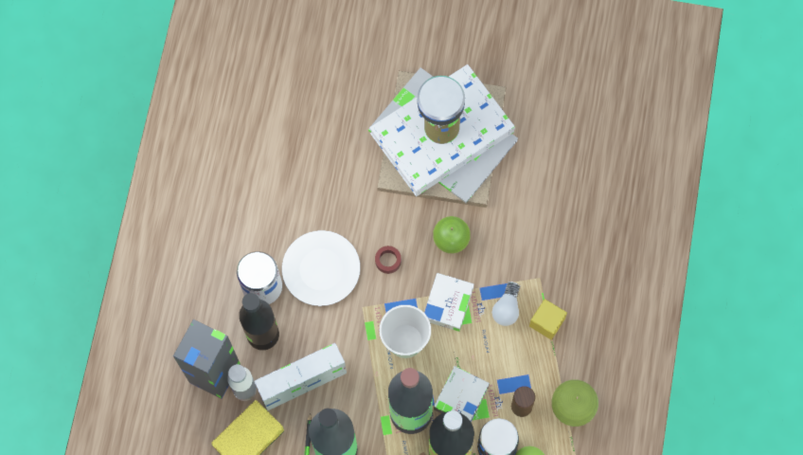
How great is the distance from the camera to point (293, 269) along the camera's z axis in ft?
10.320

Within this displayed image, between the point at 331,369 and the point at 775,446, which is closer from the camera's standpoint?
the point at 331,369

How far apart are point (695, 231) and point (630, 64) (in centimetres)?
71.9

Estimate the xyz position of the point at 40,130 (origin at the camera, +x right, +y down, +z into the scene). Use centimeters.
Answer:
(-84.1, -22.6, 396.7)

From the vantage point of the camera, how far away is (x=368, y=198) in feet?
10.487

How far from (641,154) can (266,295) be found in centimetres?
75.6

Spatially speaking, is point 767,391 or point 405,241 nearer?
point 405,241

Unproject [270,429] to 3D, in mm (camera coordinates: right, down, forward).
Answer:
(-233, 360, 3035)

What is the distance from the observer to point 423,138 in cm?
316.7

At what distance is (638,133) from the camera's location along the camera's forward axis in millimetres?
3229

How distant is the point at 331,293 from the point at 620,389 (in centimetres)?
55.3

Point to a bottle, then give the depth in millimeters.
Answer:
(410, 401), 2854 millimeters

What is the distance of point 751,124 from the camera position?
3949 millimetres

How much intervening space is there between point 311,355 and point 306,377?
0.131 feet

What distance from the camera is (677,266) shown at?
10.331 ft

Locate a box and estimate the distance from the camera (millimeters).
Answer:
(205, 358), 2888 millimeters

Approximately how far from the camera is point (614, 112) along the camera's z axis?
3.242 m

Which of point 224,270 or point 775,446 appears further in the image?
point 775,446

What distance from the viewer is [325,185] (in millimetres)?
3205
